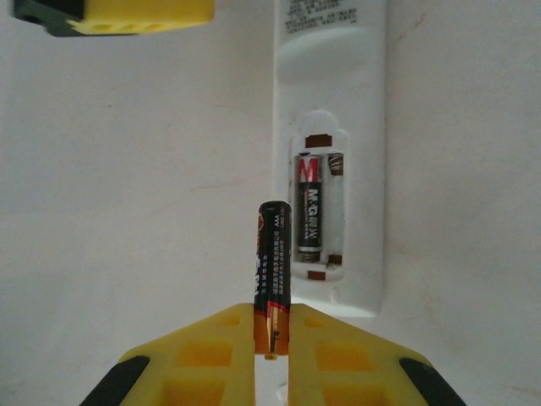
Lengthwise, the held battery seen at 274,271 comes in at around 4.3 centimetres.
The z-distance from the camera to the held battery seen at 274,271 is 9.1 centimetres.
